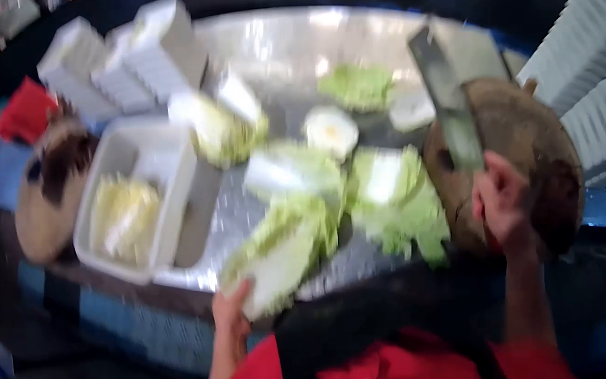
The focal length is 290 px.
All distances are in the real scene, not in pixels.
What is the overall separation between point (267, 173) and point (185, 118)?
215 mm

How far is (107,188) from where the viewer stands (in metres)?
0.504

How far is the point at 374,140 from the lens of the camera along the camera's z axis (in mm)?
612

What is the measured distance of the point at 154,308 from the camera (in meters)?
1.292

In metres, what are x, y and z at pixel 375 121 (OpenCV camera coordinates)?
(0.166, -0.157, 0.624)

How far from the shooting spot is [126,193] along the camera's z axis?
0.513m

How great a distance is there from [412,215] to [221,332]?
15.37 inches

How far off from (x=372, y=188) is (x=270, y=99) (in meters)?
0.323

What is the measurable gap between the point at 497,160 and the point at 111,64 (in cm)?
84.0

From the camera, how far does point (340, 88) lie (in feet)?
1.916

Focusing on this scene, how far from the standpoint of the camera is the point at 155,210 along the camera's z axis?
0.528 m

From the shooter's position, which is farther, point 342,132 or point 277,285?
point 342,132

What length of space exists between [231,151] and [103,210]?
0.307 m

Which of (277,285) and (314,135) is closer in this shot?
(277,285)

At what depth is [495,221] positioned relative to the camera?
274 mm

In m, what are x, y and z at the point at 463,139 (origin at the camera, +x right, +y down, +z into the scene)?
(0.209, -0.068, 0.326)

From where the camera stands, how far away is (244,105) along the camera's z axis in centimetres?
63.1

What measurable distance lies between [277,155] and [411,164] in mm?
275

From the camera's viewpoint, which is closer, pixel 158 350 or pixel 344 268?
pixel 344 268

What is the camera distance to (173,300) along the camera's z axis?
4.328ft

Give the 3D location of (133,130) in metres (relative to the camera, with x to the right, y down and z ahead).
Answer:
(-0.503, -0.185, 0.729)
